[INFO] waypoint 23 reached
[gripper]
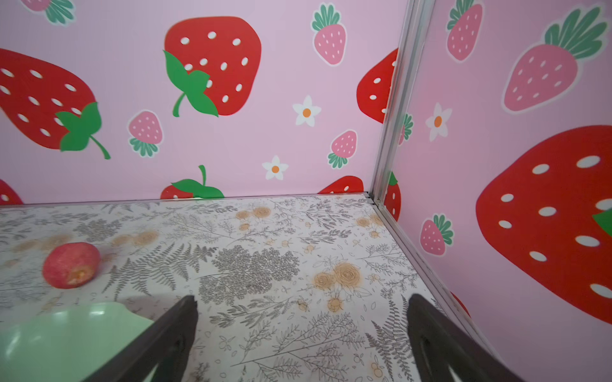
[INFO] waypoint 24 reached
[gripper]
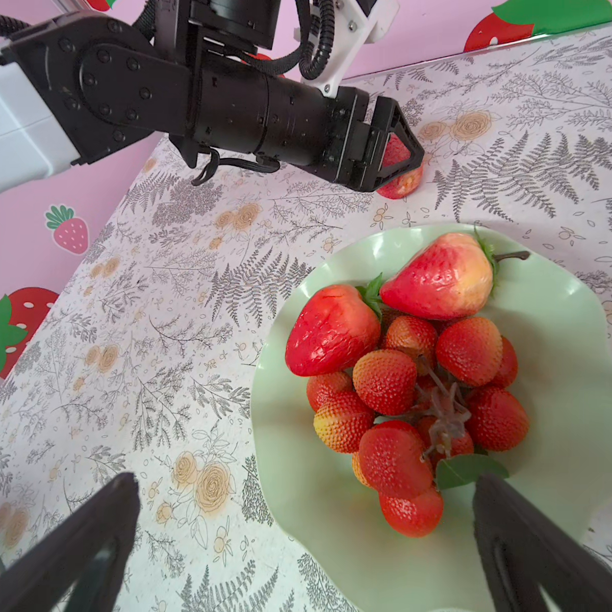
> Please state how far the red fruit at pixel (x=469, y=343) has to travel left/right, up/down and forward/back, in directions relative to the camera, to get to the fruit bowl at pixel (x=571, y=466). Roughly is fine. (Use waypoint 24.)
2 inches right, 2 inches down, 1 inch back
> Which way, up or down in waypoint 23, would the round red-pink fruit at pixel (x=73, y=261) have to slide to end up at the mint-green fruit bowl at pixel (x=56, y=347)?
down
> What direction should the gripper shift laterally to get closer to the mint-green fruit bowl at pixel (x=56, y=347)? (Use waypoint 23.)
left
